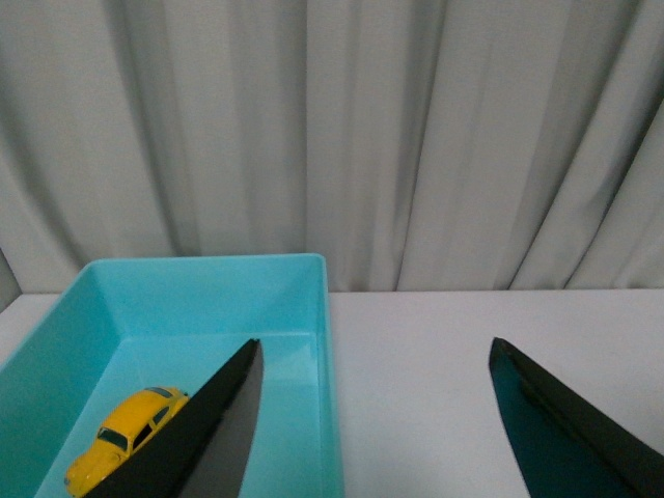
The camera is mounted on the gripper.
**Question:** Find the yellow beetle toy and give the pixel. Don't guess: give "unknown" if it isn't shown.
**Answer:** (125,436)

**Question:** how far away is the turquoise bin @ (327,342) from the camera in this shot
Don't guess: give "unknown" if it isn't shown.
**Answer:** 31.6 cm.

